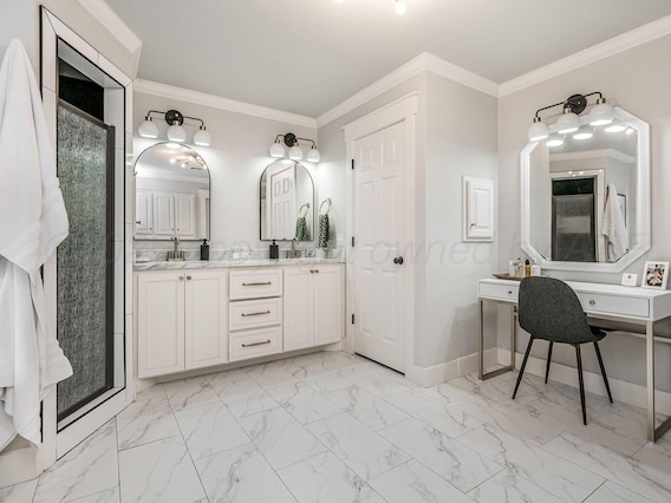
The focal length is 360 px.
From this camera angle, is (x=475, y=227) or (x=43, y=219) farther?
(x=475, y=227)

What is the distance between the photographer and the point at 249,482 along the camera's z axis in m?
1.58

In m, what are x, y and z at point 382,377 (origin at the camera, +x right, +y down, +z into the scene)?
(0.37, 0.99, 2.83)

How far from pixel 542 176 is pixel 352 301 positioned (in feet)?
6.25

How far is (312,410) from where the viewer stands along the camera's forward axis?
2254 mm

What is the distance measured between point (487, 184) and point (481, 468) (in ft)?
7.07

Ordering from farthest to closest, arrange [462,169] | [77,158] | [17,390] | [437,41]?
[462,169], [437,41], [77,158], [17,390]

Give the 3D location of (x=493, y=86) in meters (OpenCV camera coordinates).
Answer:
(1.33, -1.39, 3.01)

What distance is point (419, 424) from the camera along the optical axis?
206 centimetres

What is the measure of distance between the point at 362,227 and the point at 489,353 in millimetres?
1547

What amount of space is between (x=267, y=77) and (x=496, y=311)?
9.05ft

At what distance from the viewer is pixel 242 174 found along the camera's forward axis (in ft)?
11.6

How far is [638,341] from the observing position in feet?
7.44

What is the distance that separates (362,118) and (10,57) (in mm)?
2344

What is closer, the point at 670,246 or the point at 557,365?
the point at 670,246

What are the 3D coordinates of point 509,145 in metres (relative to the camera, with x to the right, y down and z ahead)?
(1.47, -0.89, 2.99)

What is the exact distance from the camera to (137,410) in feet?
7.54

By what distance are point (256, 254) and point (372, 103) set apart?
177 centimetres

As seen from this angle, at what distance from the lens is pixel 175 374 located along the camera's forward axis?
2.79m

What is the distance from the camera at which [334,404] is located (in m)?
2.34

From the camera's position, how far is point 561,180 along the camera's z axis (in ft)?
8.68

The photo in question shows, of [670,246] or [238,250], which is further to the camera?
[238,250]

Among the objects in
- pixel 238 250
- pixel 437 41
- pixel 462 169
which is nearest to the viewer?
pixel 437 41
